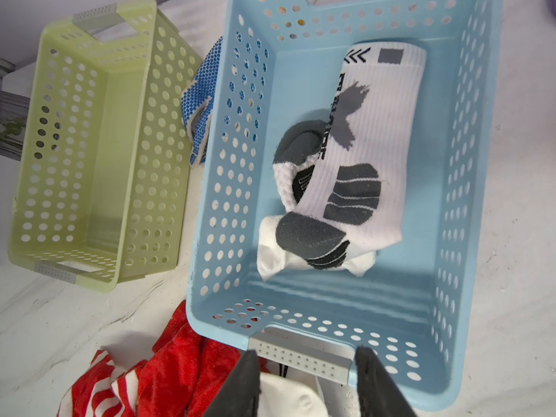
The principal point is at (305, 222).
Input: Relative to the point where the closed fingertips meet, find the position of the sock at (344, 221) along the camera axes x forward, y left, z up. Give the answer in centimetres.
Output: (10.2, -2.9, 4.8)
